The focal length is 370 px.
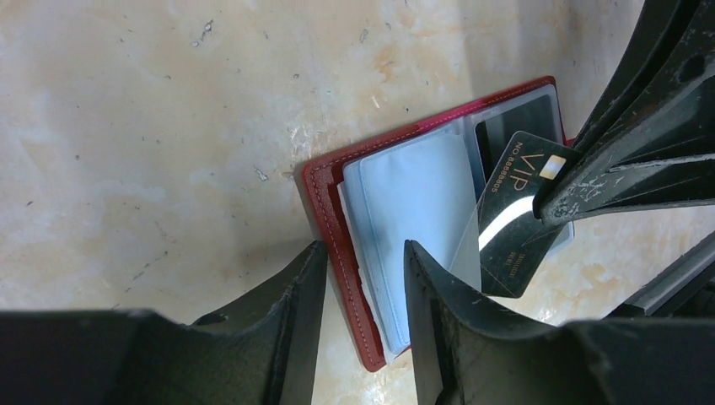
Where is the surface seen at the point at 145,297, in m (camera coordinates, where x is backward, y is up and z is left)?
(-0.125, -0.033, 0.076)

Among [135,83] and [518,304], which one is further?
[518,304]

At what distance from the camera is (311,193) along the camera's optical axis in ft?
0.480

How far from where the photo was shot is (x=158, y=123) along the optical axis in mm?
120

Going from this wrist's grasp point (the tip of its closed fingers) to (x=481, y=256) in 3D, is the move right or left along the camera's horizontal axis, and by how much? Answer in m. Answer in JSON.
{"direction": "right", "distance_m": 0.059}

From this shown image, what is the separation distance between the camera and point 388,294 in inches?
6.43

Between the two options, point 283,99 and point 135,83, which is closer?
point 135,83

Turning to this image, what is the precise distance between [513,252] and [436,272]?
0.306ft

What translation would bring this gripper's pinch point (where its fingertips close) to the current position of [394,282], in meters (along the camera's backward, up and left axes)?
(-0.015, -0.016, -0.014)

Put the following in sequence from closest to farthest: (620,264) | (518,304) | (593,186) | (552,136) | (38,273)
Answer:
(38,273)
(593,186)
(552,136)
(518,304)
(620,264)

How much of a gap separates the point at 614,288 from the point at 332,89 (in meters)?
0.263

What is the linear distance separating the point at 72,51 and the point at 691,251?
456mm

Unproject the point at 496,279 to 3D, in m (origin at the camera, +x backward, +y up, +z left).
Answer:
(-0.189, -0.040, -0.069)

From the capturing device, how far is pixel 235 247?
13.8 centimetres

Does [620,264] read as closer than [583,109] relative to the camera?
No

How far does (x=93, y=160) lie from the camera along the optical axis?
113mm

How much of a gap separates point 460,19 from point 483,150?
0.063 meters

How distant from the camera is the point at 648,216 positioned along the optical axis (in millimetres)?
284

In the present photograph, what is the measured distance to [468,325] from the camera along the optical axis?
0.067 m

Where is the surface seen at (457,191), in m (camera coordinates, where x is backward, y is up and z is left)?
(-0.174, 0.006, -0.045)

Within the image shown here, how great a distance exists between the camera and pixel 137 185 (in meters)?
0.120

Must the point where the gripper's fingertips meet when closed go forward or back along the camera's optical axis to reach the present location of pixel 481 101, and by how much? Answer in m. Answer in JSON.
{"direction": "forward", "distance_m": 0.033}

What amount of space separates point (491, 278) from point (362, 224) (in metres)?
0.082

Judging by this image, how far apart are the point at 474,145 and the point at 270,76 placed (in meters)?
0.099

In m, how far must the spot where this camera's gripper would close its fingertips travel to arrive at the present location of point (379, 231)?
0.012

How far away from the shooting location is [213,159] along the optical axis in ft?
0.426

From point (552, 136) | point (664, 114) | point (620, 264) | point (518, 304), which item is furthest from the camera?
point (620, 264)
